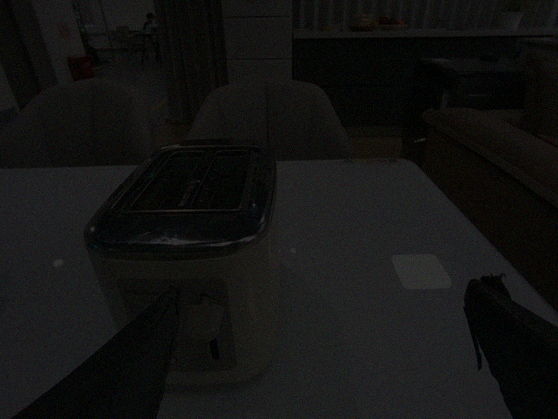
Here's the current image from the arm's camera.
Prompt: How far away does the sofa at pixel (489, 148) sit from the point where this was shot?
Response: ~1.293 metres.

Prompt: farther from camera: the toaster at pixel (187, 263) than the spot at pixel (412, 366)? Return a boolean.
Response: False

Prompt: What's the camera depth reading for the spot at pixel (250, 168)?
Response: ~0.368 metres.

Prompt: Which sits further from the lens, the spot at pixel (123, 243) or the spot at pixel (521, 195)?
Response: The spot at pixel (521, 195).

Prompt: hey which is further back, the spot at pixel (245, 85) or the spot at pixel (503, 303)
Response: The spot at pixel (245, 85).

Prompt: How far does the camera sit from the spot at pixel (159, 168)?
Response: ~0.382 metres.

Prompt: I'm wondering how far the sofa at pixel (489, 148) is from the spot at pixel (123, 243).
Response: ~1.397 metres.

